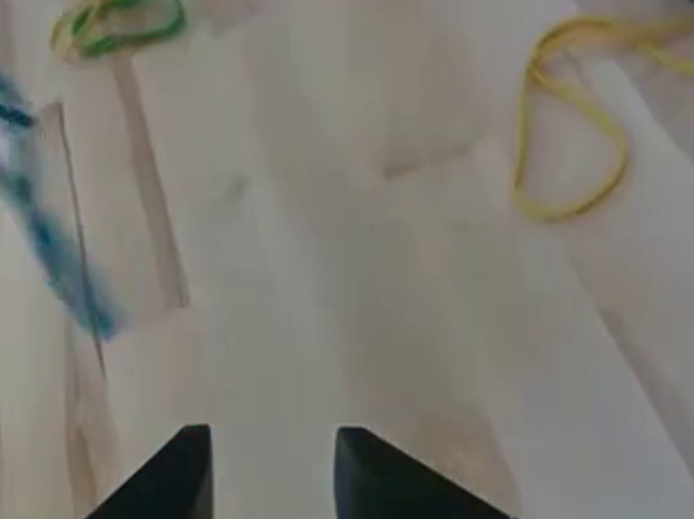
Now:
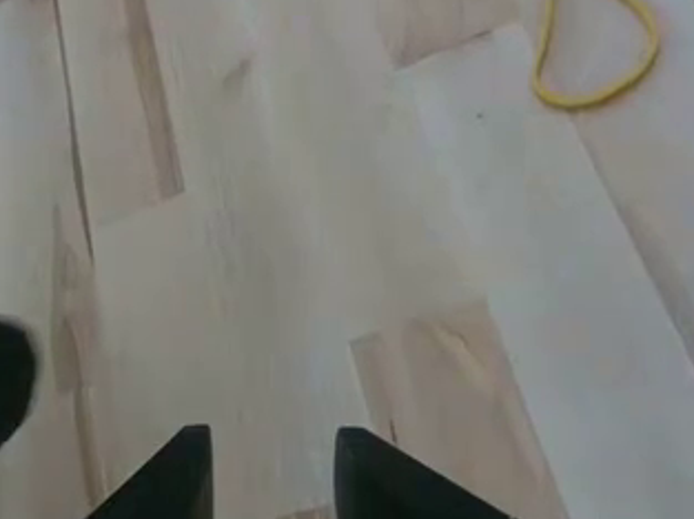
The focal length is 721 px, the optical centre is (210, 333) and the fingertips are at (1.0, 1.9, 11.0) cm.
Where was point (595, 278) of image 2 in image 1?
[586, 385]
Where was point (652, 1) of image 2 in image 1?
[616, 117]
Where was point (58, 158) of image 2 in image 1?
[69, 276]
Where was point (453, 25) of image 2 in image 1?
[433, 142]
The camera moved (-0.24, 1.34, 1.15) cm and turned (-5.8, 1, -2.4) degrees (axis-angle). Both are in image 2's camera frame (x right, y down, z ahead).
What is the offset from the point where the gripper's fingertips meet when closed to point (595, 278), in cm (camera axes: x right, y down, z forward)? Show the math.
In image 1: (586, 385)
Lens distortion: small
Without the rotation = (586, 385) rotated by (5.8, -1, 2.4) degrees = (568, 327)
Parallax in y = 327 - 278 = 49 px
Pixels from centre = 327 - 333 = -6 px
Depth = (focal length × move down - pixels from centre × move ahead) / parallax = (721 × 1.34 - (-6) × 1.15) / 49 = (966.14 - (-6.9)) / 49 = 973.04 / 49 = 19.9 cm
Right of the camera = (x - centre x) × depth / focal length = (595 - 210) × 19.9 / 721 = 10.6 cm
Down from the camera = (y - centre y) × depth / focal length = (278 - 333) × 19.9 / 721 = -1.5 cm
Offset = (right, down, depth) - fingertips = (10.6, -1.5, 19.9) - (1.0, 1.9, 11.0) = (9.6, -3.4, 8.9) cm
Between the fingers? no
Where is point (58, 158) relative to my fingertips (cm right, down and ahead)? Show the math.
In image 1: (69, 276)
Lens distortion: small
Without the rotation = (69, 276) rotated by (5.8, -1, 2.4) degrees = (58, 195)
Parallax in y = 195 - 158 = 37 px
Pixels from centre = 195 - 333 = -138 px
Depth = (focal length × move down - pixels from centre × move ahead) / parallax = (721 × 1.34 - (-138) × 1.15) / 37 = (966.14 - (-158.7)) / 37 = 1124.84 / 37 = 30.4 cm
Right of the camera = (x - centre x) × depth / focal length = (58 - 210) × 30.4 / 721 = -6.4 cm
Down from the camera = (y - centre y) × depth / focal length = (158 - 333) × 30.4 / 721 = -7.4 cm
Offset = (right, down, depth) - fingertips = (-6.4, -7.4, 30.4) - (1.0, 1.9, 11.0) = (-7.4, -9.3, 19.4) cm
Between the fingers? no
